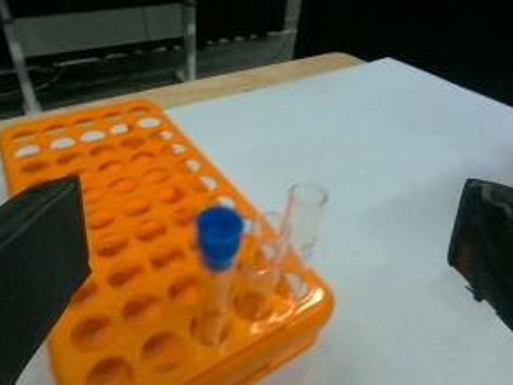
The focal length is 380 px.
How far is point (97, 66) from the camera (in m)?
2.06
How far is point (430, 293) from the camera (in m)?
0.24
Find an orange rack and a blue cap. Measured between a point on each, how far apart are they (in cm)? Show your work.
Orange rack: at (123, 340), depth ≈ 15.9 cm
Blue cap: at (217, 219), depth ≈ 12.9 cm
Difference across the image ≈ 6.8 cm
Depth difference = 15.9 - 12.9 = 3.0 cm
Distance = √(difference across the image² + depth difference²) = √(6.8² + 3.0²) = 7.4 cm
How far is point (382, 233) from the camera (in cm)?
28.7
